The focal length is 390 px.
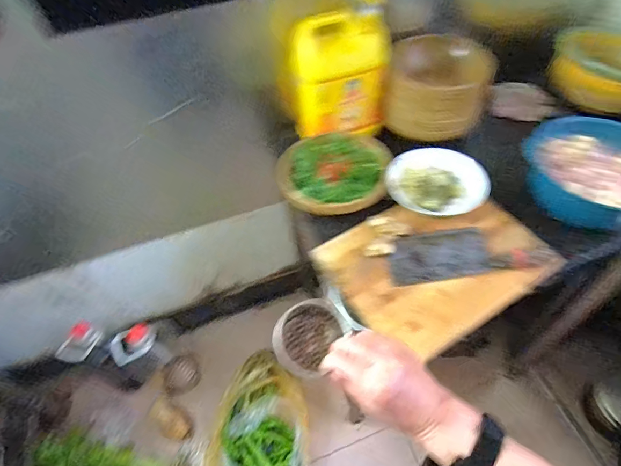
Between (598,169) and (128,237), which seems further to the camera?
(128,237)

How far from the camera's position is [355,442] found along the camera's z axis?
1.178 meters

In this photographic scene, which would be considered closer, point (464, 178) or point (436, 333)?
point (436, 333)

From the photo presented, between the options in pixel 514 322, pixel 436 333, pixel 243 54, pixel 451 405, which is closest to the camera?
pixel 451 405

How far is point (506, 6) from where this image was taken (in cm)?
98.2

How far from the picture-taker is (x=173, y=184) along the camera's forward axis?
1.143 meters

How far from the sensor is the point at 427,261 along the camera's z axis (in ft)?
2.269

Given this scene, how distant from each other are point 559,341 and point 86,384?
1419 mm

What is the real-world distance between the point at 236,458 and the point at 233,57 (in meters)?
1.080

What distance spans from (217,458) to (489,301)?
35.33 inches

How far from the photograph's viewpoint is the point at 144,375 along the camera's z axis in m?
1.227

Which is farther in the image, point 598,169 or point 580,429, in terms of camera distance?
point 580,429

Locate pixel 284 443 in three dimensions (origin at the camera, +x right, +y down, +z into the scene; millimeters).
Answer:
(-71, 605, 1125)

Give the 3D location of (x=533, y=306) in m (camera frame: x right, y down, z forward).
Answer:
(0.717, 0.235, 1.188)

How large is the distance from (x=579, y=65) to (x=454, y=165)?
0.539m

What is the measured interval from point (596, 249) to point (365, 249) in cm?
48.4

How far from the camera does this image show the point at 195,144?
1.078 m

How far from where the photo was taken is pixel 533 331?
47.42 inches

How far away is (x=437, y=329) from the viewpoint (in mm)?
614

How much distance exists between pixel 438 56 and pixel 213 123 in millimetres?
594

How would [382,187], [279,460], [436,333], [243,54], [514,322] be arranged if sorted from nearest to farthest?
[436,333] < [382,187] < [243,54] < [279,460] < [514,322]

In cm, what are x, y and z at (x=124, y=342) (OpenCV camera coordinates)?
(-50.3, 29.8, 110.3)

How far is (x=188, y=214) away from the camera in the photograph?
1208 mm
